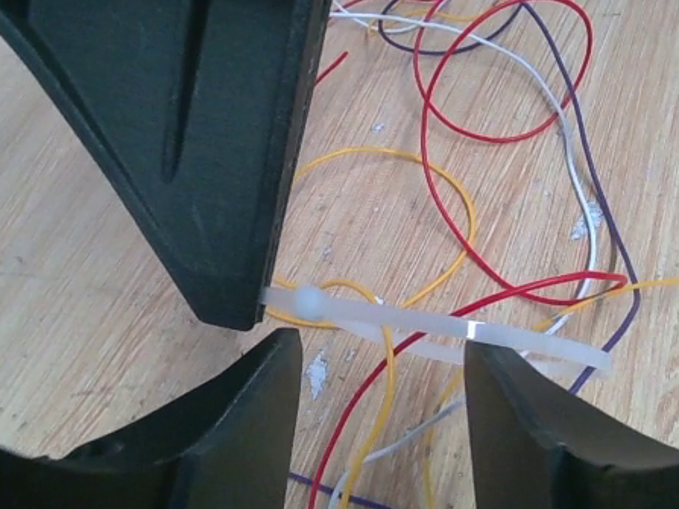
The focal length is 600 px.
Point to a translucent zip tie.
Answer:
(477, 336)

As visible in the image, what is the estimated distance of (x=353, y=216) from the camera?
25.6cm

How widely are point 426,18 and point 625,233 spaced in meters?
0.162

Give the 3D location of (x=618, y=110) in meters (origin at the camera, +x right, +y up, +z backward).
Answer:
(0.116, 0.060, -0.241)

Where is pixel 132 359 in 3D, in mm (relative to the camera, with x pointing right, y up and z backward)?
(-86, -44, -253)

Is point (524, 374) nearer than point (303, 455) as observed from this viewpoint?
Yes

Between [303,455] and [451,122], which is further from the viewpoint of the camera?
[451,122]

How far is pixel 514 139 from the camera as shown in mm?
249

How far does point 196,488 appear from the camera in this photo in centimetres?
6.9

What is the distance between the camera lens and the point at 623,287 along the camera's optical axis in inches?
7.85

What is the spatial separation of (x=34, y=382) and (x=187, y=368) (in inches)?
2.98

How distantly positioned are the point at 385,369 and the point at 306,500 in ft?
0.170

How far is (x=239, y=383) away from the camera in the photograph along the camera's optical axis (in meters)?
0.104

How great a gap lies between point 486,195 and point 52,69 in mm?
166

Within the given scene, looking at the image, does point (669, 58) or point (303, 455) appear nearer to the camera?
point (303, 455)

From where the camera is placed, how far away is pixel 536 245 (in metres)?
0.220

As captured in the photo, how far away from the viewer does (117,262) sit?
287 mm

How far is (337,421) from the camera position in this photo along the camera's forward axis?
20.8 centimetres
